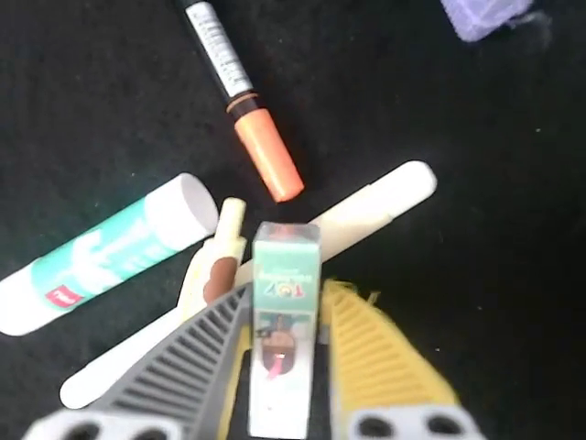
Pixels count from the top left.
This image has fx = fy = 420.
does the cream pen @ (372, 208) sit closer to the lens than pixel (81, 158) does
Write 1 for yes and 0 for no.
1
does the orange marker @ (250, 118) exceed 0.3 metres in distance from the camera
Write 1 for yes and 0 for no.
0
camera distance: pixel (476, 105) less than pixel (73, 312)? Write 1 for yes and 0 for no.
1
how far away is the yellowish stick @ (225, 233) from the camera in this shot
Use meters.
That's 0.139 metres.
